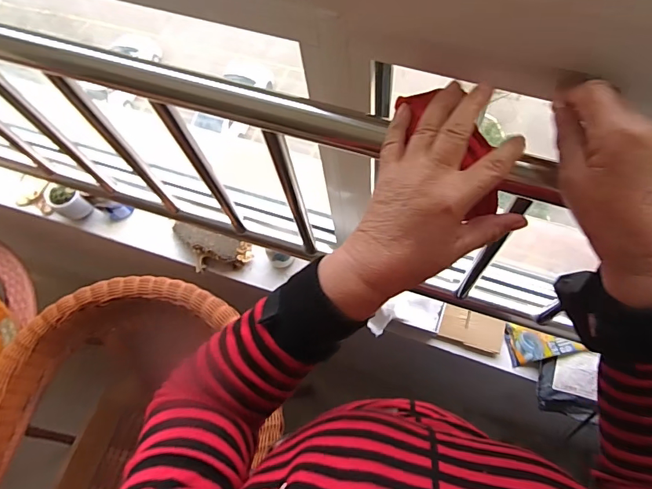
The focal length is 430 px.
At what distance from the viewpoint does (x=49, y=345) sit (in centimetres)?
93.2

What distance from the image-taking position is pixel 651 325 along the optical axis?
28.6cm

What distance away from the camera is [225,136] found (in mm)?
945

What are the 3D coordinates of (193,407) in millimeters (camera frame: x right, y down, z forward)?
(-112, 139, 382)

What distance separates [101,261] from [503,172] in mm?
2145

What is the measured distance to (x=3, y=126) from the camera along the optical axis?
773mm

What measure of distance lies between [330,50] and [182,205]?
475 mm

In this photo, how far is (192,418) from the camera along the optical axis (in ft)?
1.170

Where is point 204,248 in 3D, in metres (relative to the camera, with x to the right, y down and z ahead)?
(-0.246, 0.009, 0.916)

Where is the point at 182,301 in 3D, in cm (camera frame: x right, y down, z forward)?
(-27.9, 11.2, 87.7)

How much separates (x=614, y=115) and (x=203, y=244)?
791mm

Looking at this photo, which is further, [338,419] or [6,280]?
[6,280]

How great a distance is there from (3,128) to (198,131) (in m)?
0.313

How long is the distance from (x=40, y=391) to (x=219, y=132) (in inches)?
26.24

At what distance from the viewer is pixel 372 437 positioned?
328 millimetres

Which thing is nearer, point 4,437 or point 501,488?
point 501,488

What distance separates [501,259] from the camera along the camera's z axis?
0.865 meters

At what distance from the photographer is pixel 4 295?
1.087 m

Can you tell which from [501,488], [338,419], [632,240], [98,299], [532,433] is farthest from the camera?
[532,433]

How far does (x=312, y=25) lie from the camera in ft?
1.296

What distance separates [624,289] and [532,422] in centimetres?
119.2

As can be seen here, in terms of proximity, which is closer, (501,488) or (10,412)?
(501,488)

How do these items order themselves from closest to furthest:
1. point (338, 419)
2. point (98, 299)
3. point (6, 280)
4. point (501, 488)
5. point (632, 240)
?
point (632, 240) < point (501, 488) < point (338, 419) < point (98, 299) < point (6, 280)
